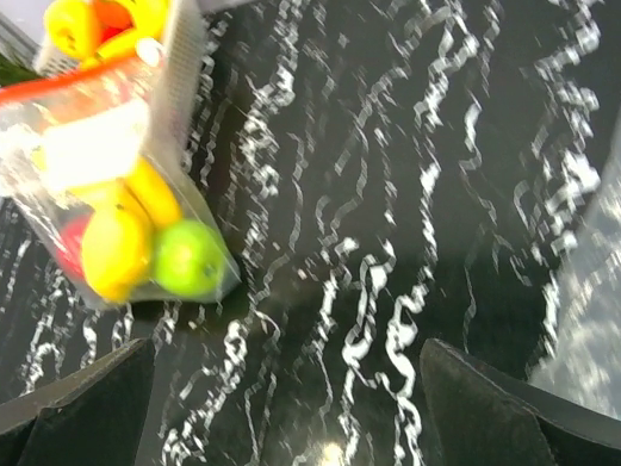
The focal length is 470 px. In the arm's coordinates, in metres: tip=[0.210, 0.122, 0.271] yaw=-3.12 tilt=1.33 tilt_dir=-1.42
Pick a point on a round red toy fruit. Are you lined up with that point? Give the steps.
Round red toy fruit: at (70, 237)
Spot straight below the gripper: (440, 440)
Error right in the image: about -0.319 m
Error up in the image: about 0.204 m
Image right, in the arm's axes = (cos(yaw), sin(yaw)) = (cos(-3.12), sin(-3.12)) = (-1.000, -0.022)
Image up, in the arm's axes = (-sin(yaw), cos(yaw)) = (0.022, -1.000)
Move = error right * image right + error up * image up = -0.319 * (-1.000, -0.022) + 0.204 * (0.022, -1.000) = (0.323, -0.197) m
New position = tip + move = (0.210, 0.122) + (0.323, -0.197) = (0.533, -0.075) m
Distance to move = sqrt(0.323^2 + (-0.197)^2) = 0.378 m
Lined up (within 0.02 m)? 0.378 >= 0.02, so no
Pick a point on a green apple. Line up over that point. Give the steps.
Green apple: at (190, 250)
Spot straight below the gripper: (440, 440)
Error right in the image: about -0.195 m
Error up in the image: about 0.176 m
Image right, in the arm's axes = (cos(yaw), sin(yaw)) = (cos(-3.12), sin(-3.12)) = (-1.000, -0.022)
Image up, in the arm's axes = (-sin(yaw), cos(yaw)) = (0.022, -1.000)
Move = error right * image right + error up * image up = -0.195 * (-1.000, -0.022) + 0.176 * (0.022, -1.000) = (0.199, -0.172) m
New position = tip + move = (0.210, 0.122) + (0.199, -0.172) = (0.409, -0.050) m
Distance to move = sqrt(0.199^2 + (-0.172)^2) = 0.263 m
Lined up already (within 0.02 m)? 0.263 >= 0.02, so no
